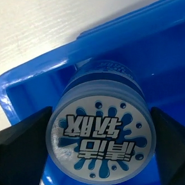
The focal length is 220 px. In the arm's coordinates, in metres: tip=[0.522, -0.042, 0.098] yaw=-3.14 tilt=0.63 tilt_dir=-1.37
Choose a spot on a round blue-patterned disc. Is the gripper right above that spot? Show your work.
Round blue-patterned disc: pixel (100, 136)
Going straight down, the gripper lands at: (101, 112)
Gap right in the image ≈ 0.005 m
Gap up in the image ≈ -0.004 m
Image right, in the arm's axes = (cos(yaw), sin(yaw)) = (cos(-3.14), sin(-3.14)) = (-1.000, -0.002)
Image up, in the arm's axes = (-sin(yaw), cos(yaw)) = (0.002, -1.000)
Move = gap right × image right + gap up × image up = 0.005 × (-1.000, -0.002) + (-0.004) × (0.002, -1.000) = (-0.005, 0.004) m
Target = tip + move = (0.522, -0.042) + (-0.005, 0.004) = (0.517, -0.038) m
Distance to move = √((-0.005)² + 0.004²) = 0.006 m
Lined up (within 0.02 m)? 0.006 < 0.02, so yes
